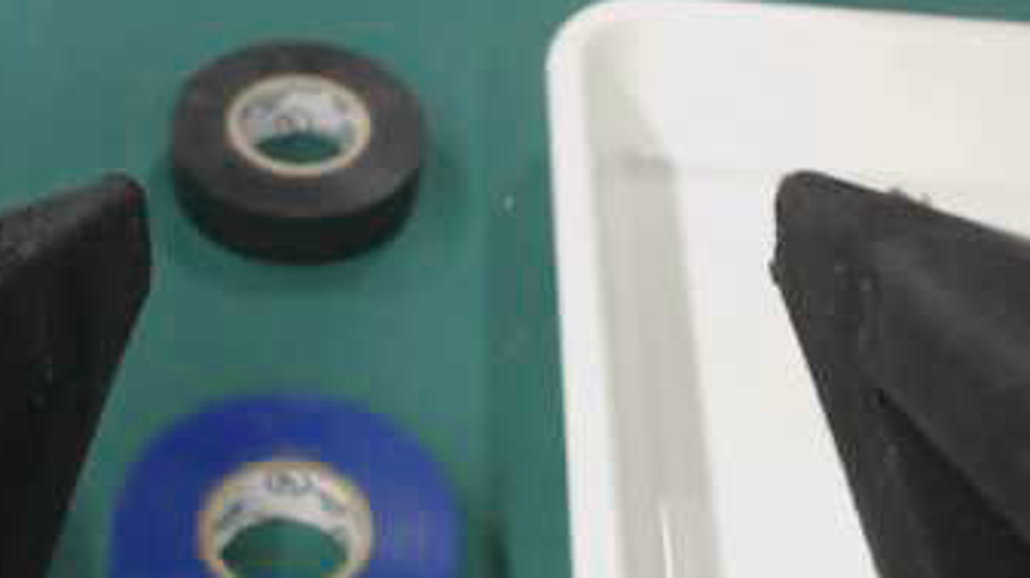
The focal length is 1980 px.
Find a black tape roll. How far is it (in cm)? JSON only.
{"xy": [294, 136], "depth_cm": 52.7}
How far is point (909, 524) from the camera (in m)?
0.128
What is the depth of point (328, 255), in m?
0.495
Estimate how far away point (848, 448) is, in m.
0.141
